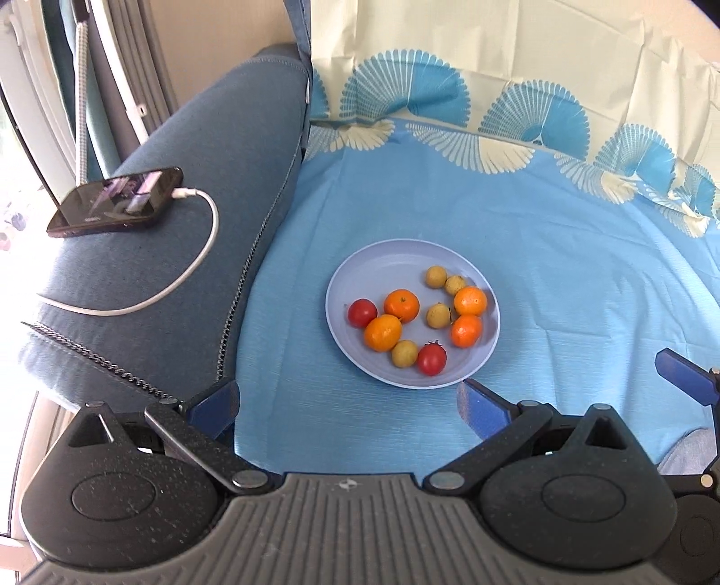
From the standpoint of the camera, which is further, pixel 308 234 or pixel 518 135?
pixel 518 135

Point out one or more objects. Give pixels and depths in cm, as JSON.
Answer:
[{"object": "pale blue plate", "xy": [382, 261], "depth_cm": 40.2}, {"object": "phone", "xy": [117, 200], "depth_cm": 24.6}]

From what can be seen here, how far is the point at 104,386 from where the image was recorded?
0.596 ft

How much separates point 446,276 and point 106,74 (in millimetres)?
777

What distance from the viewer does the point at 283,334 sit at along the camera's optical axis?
1.131 ft

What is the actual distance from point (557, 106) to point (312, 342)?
2.157ft

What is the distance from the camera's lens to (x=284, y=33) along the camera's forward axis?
0.617 meters

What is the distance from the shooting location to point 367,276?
1.283 ft

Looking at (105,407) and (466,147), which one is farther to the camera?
(466,147)

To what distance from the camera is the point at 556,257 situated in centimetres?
42.7

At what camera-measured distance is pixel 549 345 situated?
347 millimetres

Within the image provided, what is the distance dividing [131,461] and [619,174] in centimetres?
89.3

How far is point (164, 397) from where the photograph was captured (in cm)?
22.0

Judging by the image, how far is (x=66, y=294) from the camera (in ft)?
0.644

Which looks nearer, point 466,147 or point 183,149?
point 183,149

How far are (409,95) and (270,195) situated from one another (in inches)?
13.63

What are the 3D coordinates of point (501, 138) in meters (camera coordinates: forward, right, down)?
(0.581, 0.310, -0.336)

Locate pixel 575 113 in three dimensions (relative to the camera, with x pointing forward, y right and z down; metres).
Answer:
(0.499, 0.468, -0.394)
